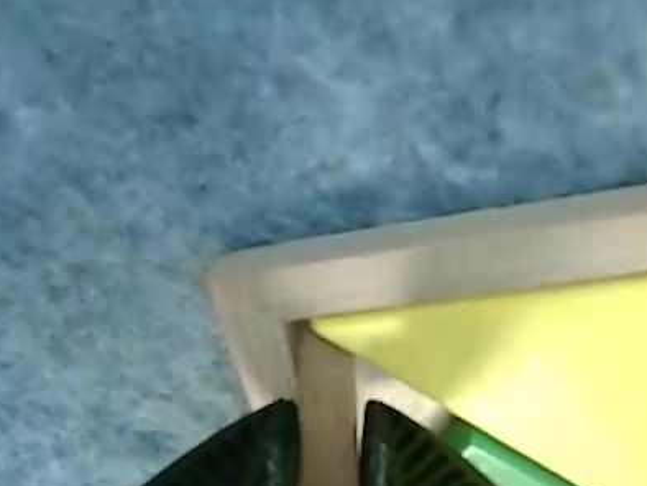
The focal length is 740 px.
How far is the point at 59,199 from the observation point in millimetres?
121

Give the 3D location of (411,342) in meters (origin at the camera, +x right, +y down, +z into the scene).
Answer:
(0.014, 0.015, 0.113)

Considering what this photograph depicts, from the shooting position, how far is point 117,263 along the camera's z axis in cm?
12.5

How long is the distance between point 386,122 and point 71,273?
0.060 m

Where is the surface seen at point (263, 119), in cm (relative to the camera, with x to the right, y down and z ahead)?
(-0.9, -1.8, 11.0)

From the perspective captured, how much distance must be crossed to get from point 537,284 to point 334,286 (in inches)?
1.17

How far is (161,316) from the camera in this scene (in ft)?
0.423

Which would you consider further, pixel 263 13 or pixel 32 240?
pixel 32 240

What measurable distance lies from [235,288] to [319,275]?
1.4cm

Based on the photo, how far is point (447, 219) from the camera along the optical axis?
0.112 m

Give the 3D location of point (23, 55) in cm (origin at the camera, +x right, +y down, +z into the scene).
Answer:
(-4.3, -2.7, 11.1)

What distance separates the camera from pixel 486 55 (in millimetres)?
102

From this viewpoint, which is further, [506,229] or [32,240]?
[32,240]

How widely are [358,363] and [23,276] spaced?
59mm

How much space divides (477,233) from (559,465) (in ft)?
0.145

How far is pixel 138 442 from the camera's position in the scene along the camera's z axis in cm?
14.4

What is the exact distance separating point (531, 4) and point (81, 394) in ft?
0.337

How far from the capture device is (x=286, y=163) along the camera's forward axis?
113 millimetres

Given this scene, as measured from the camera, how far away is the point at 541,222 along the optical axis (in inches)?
4.05

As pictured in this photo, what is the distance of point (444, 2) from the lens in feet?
0.326
